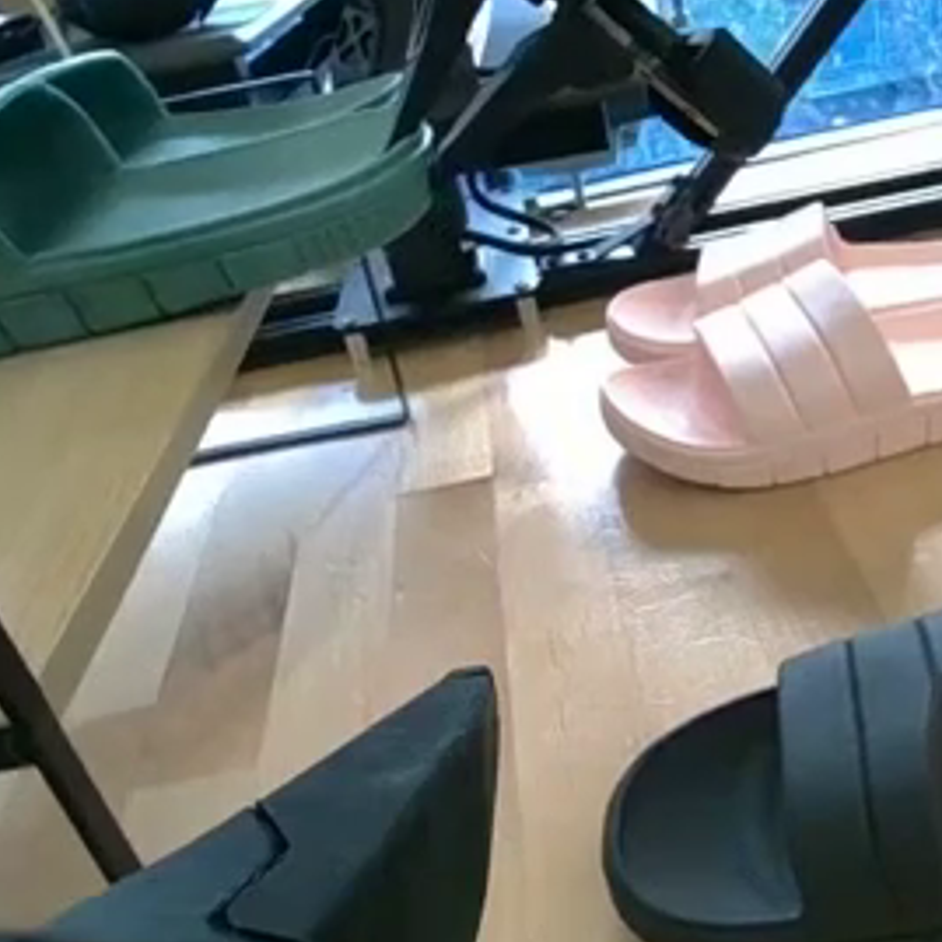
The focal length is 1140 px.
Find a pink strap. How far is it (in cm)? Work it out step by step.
Pixel: (740, 260)
Opposite edges: (696, 284), (833, 230)
Span in the image = sqrt((833 - 696)^2 + (284 - 230)^2) = 147 px
Physical span: about 7.7 cm
Depth = focal length * physical span / span in the image = 1140 * 7.7 / 147 = 59.7 cm
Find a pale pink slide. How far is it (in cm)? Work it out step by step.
Pixel: (821, 383)
Opposite edges: (846, 275), (894, 454)
Span in the image = sqrt((894 - 846)^2 + (454 - 275)^2) = 185 px
Physical span: about 8.5 cm
Depth = focal length * physical span / span in the image = 1140 * 8.5 / 185 = 52.4 cm
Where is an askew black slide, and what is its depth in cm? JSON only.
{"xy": [772, 856], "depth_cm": 31.0}
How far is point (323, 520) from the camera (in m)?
0.558
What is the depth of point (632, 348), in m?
0.618
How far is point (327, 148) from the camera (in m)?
0.408
